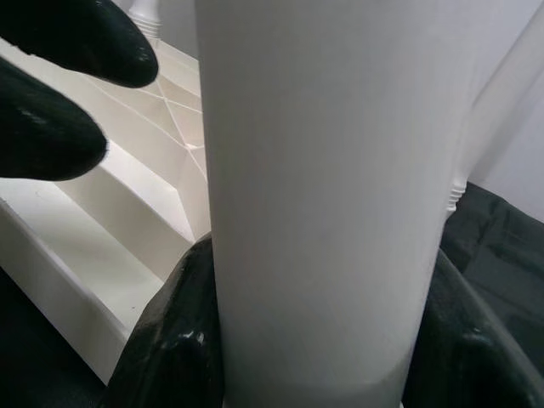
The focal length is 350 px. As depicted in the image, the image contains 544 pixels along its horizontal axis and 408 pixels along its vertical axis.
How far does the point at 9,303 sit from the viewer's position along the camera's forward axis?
0.139 meters

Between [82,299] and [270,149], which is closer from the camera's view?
[270,149]

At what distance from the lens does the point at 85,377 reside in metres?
0.128

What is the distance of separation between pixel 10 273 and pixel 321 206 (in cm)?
15.7

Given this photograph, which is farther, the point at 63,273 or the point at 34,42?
the point at 63,273

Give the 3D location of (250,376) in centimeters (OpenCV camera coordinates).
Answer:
(-0.4, 3.2, 6.2)

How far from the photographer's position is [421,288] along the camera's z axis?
0.057m

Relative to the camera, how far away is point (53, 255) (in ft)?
0.464

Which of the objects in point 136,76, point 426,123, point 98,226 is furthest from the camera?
point 98,226

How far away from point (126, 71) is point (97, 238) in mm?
122

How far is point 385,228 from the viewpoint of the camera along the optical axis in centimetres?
5.2

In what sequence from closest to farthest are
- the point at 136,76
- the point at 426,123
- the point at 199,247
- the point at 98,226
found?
the point at 426,123
the point at 199,247
the point at 136,76
the point at 98,226

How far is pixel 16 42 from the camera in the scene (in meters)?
0.097

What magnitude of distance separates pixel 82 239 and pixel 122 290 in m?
0.045

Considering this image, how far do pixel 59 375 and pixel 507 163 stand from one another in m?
0.538

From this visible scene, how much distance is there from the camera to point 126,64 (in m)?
0.107

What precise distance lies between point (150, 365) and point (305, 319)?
2.5cm

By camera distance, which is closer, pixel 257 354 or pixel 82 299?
pixel 257 354

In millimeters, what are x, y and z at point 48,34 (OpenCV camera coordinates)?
(-63, -46, 96)

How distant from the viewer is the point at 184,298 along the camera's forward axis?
0.061m

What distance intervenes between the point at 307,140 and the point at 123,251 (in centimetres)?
17.7

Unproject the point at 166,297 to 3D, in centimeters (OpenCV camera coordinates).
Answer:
(-1.9, 1.8, 6.2)

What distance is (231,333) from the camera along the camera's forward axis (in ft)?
0.200
